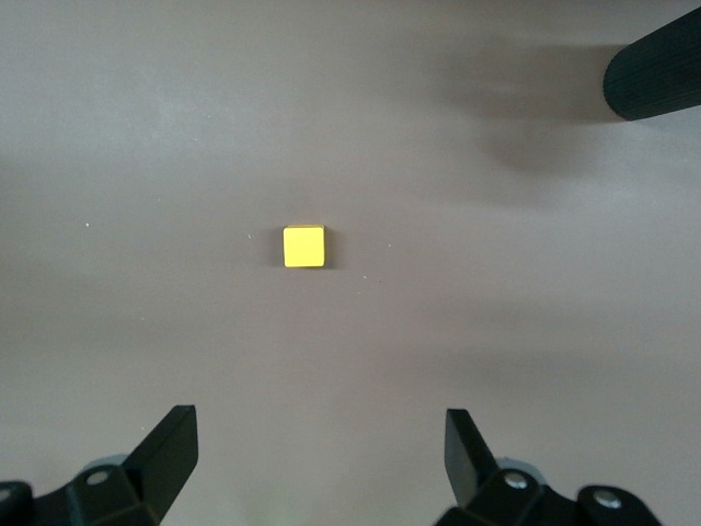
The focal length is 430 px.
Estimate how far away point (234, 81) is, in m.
0.55
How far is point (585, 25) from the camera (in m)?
0.54
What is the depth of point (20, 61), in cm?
54.0
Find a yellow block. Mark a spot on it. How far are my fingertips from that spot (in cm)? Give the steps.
Where the fingertips would meet: at (325, 419), depth ≈ 16.4 cm
Yellow block: at (302, 240), depth ≈ 53.4 cm
Ahead = object depth - fingertip depth = 53.4 - 16.4 = 37.0 cm
Right of the fingertips ≈ -5.2 cm
Down from the fingertips ≈ -9.0 cm
Straight-line distance = sqrt(ahead^2 + right^2 + down^2) = sqrt(37.0^2 + (-5.2)^2 + (-9.0)^2) = 38.4 cm
